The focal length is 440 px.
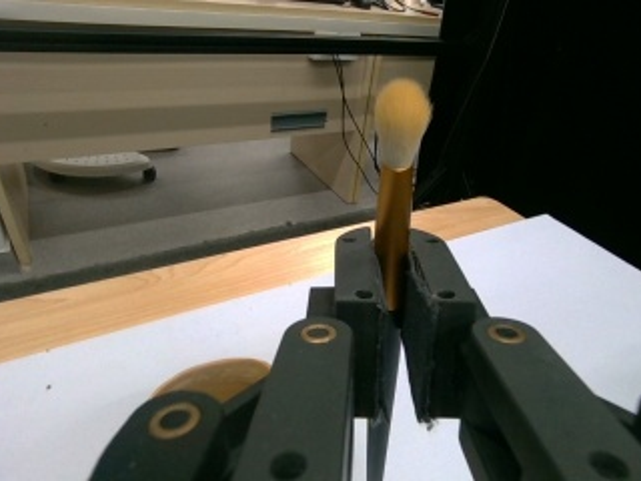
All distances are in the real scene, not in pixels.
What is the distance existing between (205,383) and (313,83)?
1361 millimetres

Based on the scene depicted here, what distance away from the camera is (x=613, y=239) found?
1174 mm

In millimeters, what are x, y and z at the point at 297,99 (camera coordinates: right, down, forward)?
(-76, -474, 1466)

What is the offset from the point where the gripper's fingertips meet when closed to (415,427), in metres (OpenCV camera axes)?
(0.052, 0.125, 0.190)

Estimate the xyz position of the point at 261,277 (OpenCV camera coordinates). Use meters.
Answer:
(-0.061, 0.039, 0.458)

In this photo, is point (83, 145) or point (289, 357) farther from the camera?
point (83, 145)

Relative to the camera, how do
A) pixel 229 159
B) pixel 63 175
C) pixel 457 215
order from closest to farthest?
1. pixel 457 215
2. pixel 63 175
3. pixel 229 159

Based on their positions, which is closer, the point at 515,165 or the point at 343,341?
the point at 343,341

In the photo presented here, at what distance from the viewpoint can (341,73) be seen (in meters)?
1.454

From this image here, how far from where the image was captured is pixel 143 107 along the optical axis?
49.90 inches

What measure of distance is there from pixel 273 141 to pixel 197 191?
2.170ft

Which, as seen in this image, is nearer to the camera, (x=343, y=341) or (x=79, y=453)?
(x=343, y=341)

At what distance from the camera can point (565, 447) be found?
0.048 metres

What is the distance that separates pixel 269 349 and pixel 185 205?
143.3 centimetres

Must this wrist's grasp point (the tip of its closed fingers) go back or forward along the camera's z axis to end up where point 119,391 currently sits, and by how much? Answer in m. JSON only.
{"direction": "forward", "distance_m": 0.199}

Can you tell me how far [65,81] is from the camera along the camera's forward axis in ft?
3.766

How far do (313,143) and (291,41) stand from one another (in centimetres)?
94.0

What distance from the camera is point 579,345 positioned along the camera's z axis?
383mm

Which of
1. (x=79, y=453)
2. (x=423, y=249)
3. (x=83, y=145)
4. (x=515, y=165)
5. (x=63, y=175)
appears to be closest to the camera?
(x=423, y=249)

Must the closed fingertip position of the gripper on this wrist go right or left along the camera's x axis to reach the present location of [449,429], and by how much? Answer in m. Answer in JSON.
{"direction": "right", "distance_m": 0.077}

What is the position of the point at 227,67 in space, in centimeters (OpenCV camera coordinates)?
(-27.4, -51.3, 130.0)

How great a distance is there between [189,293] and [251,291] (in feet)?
0.193

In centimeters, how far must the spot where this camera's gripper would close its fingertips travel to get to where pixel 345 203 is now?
171.1

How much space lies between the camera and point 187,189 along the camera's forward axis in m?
1.785

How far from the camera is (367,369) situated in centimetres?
8.1

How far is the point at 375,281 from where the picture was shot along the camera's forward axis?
0.283 feet

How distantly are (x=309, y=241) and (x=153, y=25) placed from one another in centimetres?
74.2
